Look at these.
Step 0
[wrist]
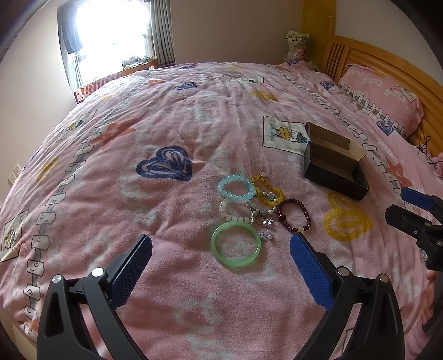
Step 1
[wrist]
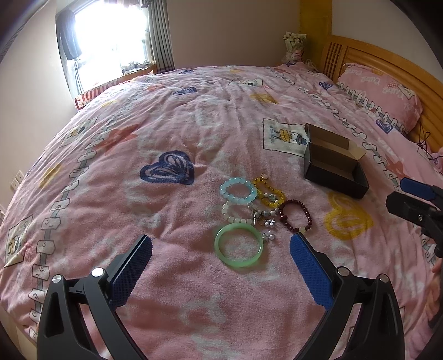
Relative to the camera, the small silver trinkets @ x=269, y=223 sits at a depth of 10.6 inches.
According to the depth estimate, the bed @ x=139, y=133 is 17.8 inches from the camera.
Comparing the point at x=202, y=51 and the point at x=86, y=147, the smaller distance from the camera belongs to the point at x=86, y=147.
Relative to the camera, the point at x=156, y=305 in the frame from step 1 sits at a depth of 7.1 inches.
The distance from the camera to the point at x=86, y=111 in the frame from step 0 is 23.4 inches.
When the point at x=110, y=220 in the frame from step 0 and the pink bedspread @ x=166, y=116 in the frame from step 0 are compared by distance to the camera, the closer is the point at x=110, y=220 in the frame from step 0.
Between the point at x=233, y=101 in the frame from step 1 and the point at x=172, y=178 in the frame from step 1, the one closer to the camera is the point at x=172, y=178 in the frame from step 1.
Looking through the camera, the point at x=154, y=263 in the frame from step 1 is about 8.7 inches away.
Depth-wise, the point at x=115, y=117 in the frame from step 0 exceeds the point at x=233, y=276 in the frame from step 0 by 11.8 inches.
